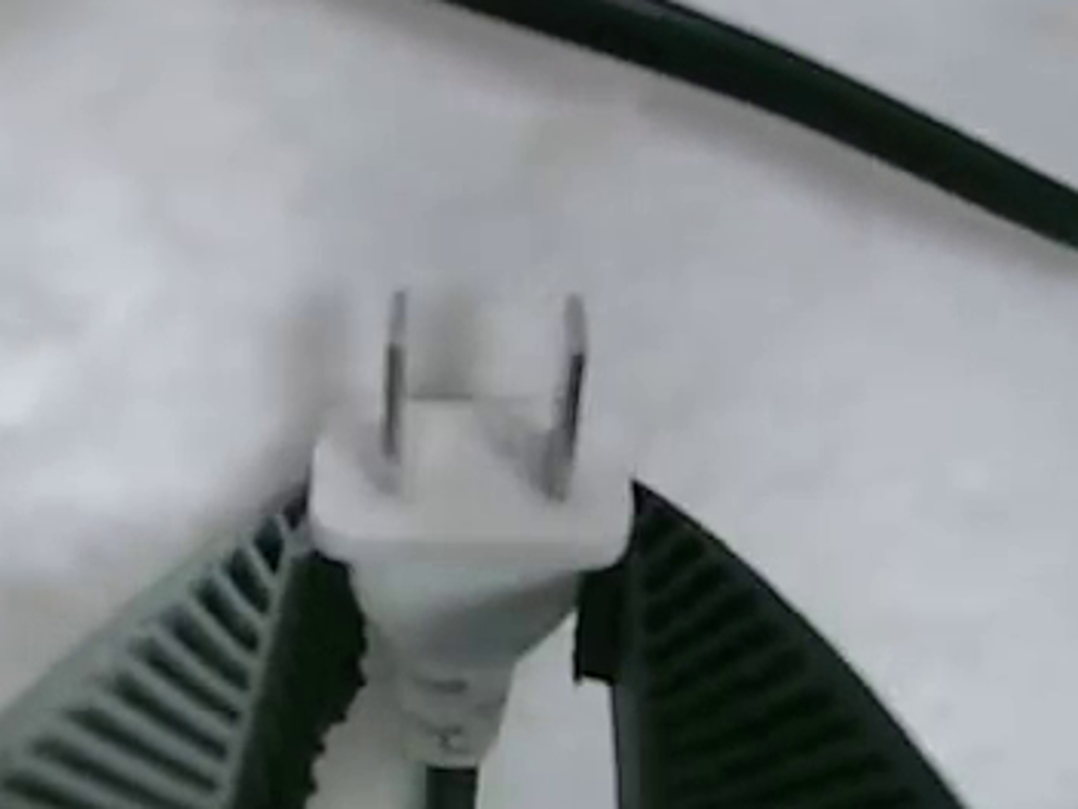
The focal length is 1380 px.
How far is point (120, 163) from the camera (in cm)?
9.4
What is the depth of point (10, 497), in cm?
10.9
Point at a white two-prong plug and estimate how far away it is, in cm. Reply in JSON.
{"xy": [470, 513], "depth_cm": 10.6}
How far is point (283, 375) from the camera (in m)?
0.109
